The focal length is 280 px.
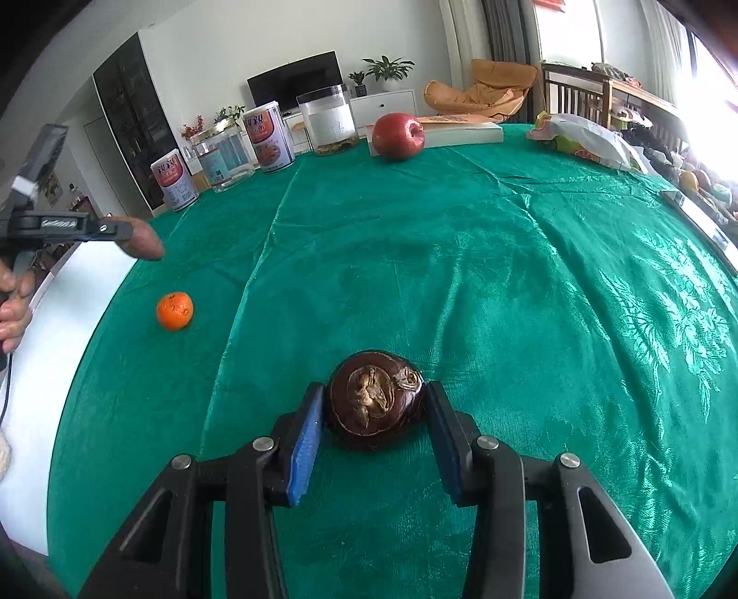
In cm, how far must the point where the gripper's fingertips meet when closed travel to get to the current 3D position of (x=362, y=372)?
2.2

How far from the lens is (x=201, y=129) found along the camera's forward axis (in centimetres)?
211.9

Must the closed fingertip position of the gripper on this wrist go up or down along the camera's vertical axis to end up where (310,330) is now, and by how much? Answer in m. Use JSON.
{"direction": "up", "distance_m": 0.028}

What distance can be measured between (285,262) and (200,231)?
0.682ft

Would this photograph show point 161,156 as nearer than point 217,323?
No

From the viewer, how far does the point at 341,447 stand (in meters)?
0.12

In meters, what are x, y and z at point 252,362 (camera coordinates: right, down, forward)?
(-0.074, 0.028, 0.162)

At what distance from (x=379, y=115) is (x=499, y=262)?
106.49 inches

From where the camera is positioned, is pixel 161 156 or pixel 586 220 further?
pixel 161 156

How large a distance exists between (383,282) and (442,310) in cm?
4.5

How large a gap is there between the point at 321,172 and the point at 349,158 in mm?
54

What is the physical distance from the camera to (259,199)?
0.34 meters

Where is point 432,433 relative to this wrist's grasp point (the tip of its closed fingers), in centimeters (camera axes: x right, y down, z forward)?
(2.1, 0.6, -3.4)

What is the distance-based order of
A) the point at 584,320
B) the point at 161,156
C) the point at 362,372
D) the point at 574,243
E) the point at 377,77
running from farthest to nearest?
the point at 161,156 > the point at 377,77 > the point at 574,243 > the point at 584,320 > the point at 362,372

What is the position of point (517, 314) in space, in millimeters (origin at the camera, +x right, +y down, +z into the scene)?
(82, -1, 147)

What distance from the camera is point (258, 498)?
0.177ft

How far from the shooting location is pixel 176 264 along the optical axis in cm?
28.2

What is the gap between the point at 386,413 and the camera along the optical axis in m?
0.10

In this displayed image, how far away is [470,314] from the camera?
153 mm

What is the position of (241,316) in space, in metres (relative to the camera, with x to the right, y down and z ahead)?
(-0.096, 0.000, 0.191)

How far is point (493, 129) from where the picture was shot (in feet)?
1.08

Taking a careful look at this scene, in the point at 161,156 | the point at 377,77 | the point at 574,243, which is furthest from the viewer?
the point at 161,156

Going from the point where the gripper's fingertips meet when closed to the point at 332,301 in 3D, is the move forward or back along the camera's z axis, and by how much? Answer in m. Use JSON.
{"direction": "forward", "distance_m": 0.053}

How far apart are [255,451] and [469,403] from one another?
0.09 meters

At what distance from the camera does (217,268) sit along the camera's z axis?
0.25 m

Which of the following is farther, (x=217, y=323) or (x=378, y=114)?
(x=378, y=114)

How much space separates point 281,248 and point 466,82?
2.71 metres
